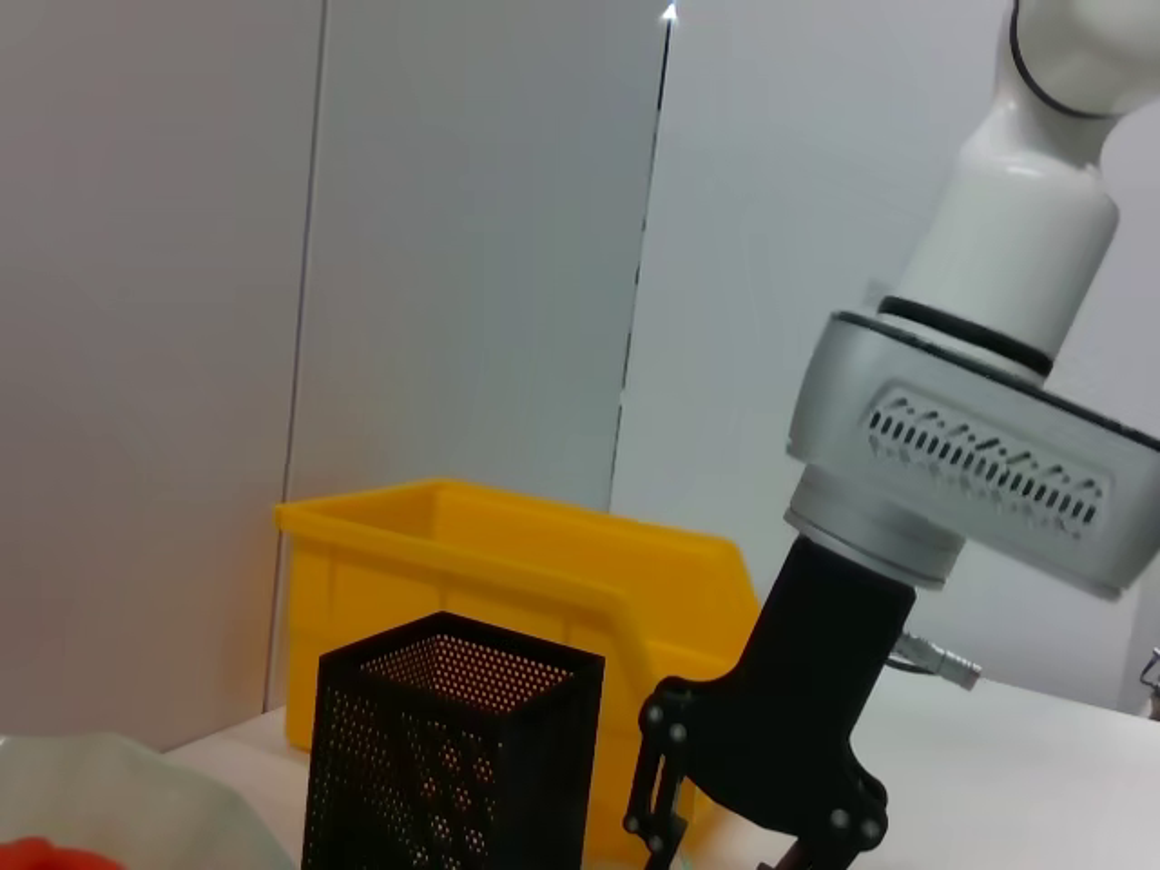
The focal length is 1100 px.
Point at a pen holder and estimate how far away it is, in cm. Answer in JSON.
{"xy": [455, 744], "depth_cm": 33.6}
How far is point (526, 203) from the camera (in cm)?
73.3
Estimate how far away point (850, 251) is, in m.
0.838
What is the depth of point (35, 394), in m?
0.431
